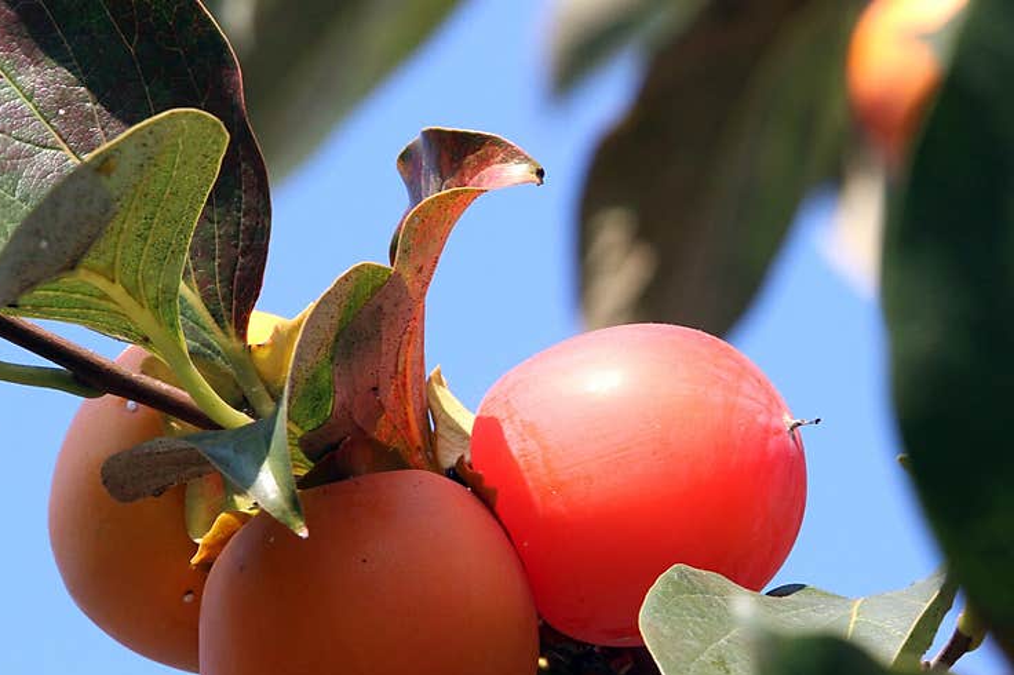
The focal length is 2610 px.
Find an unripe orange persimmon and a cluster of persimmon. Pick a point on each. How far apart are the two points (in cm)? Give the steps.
Unripe orange persimmon: pixel (369, 646), depth ≈ 49.7 cm
Cluster of persimmon: pixel (447, 572), depth ≈ 50.2 cm
Gap across the image ≈ 2.0 cm
Depth gap = 50.2 - 49.7 = 0.5 cm
Total distance = sqrt(gap across the image^2 + depth gap^2) = sqrt(2.0^2 + 0.5^2) = 2.1 cm
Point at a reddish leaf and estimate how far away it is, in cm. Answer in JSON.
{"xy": [390, 307], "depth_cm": 51.3}
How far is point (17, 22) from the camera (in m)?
0.52
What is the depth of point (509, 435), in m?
0.53
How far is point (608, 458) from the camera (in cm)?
52.2
